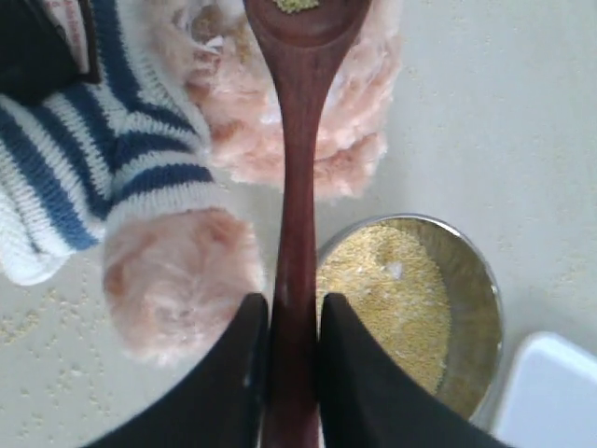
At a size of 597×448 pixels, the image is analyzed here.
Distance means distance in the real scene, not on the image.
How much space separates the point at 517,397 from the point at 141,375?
288 mm

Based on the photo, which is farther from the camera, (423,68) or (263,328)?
(423,68)

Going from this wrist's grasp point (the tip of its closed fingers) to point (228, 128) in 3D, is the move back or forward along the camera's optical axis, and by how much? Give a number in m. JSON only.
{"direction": "forward", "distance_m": 0.047}

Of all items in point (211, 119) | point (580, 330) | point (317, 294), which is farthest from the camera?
point (580, 330)

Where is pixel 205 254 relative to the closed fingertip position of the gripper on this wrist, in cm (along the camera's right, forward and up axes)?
(-2.5, 1.1, 1.8)

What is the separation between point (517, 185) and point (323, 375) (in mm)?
341

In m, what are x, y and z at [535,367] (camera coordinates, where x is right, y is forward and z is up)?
(0.195, 0.378, -0.133)

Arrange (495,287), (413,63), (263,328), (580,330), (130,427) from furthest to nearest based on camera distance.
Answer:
(580,330) > (413,63) > (495,287) > (263,328) > (130,427)

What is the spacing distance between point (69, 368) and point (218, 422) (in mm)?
231

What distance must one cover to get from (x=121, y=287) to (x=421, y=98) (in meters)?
0.291

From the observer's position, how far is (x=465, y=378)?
289 mm

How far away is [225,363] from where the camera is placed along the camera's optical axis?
8.3 cm

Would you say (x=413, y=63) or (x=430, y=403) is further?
(x=413, y=63)

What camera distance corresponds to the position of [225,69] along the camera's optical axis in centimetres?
15.4

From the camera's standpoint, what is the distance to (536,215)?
1.284 feet

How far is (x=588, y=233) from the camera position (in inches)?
16.26

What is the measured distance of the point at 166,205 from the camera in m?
0.143

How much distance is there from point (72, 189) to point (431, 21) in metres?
0.318

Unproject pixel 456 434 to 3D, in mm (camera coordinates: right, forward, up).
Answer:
(21, 62, -31)

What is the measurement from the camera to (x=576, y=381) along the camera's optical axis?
39.4cm

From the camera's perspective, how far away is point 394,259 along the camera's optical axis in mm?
289

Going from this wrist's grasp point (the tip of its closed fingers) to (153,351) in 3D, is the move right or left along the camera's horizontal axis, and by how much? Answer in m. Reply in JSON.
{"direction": "left", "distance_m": 0.036}

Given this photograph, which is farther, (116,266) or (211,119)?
(211,119)

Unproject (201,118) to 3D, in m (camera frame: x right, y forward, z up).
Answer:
(-0.033, 0.161, 0.030)

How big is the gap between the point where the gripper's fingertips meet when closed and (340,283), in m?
0.153

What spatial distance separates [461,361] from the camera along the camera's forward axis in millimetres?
296

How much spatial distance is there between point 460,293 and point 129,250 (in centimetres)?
23.1
